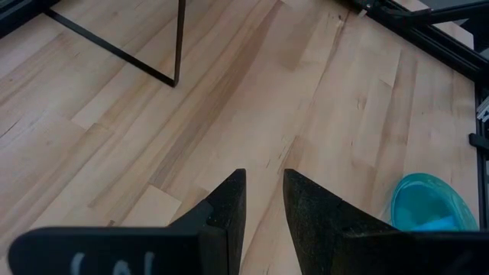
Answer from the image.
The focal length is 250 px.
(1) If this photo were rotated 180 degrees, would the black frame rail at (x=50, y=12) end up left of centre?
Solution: no
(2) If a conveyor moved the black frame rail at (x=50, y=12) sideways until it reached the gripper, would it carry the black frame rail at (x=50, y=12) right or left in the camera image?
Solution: right
